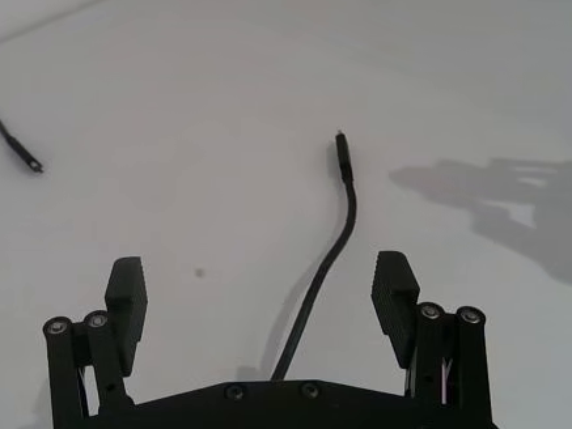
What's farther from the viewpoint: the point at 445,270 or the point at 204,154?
point at 204,154
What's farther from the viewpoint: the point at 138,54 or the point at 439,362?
point at 138,54
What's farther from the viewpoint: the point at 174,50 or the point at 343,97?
point at 174,50
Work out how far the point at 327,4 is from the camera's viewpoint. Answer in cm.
49.9
